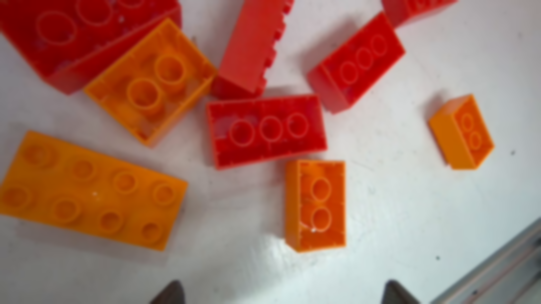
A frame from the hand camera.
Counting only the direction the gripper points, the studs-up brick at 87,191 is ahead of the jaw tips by 1 inch.
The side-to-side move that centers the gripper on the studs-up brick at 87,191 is 3 inches to the left.
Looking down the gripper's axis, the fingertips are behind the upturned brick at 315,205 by 2 inches.
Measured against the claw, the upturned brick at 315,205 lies right.
